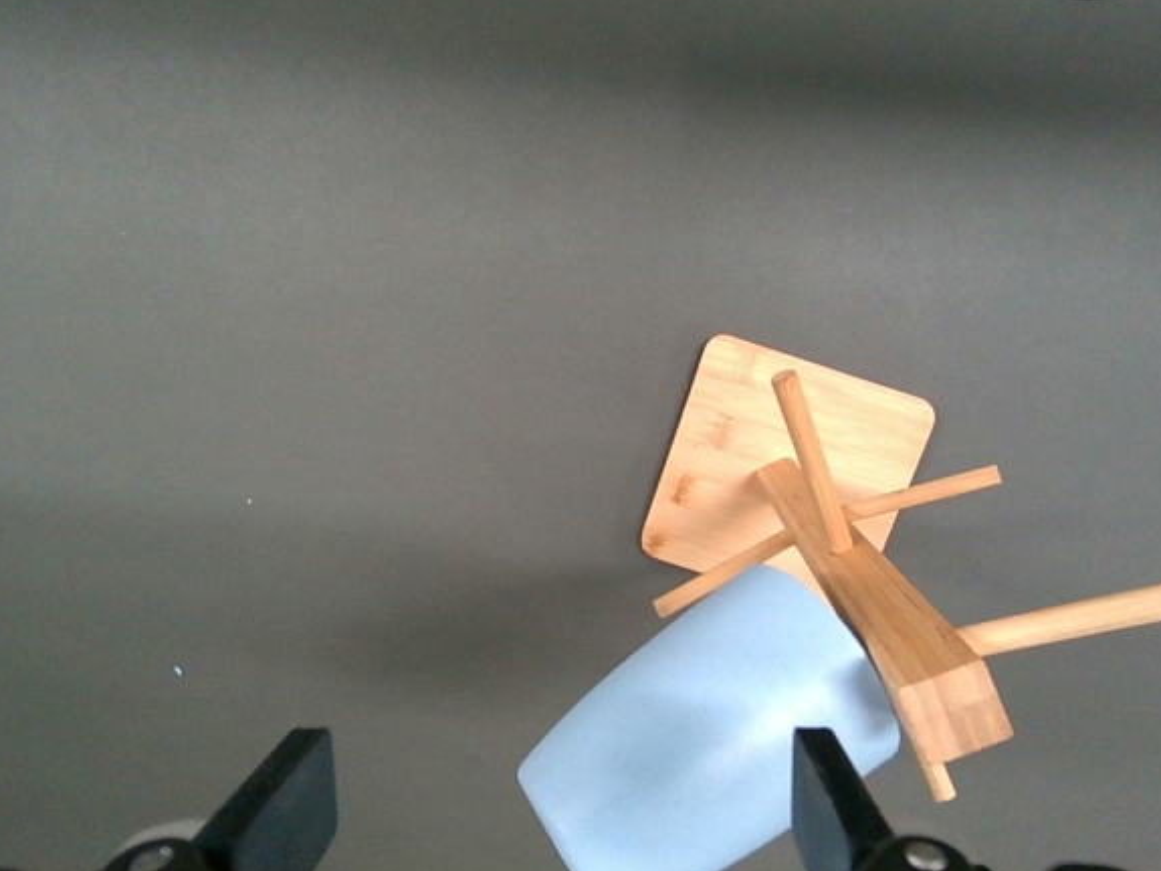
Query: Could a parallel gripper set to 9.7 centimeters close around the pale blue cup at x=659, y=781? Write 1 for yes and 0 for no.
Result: 1
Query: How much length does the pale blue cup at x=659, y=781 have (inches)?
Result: It measures roughly 4.3 inches.
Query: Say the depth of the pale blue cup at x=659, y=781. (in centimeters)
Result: I'd estimate 22.7 centimeters.
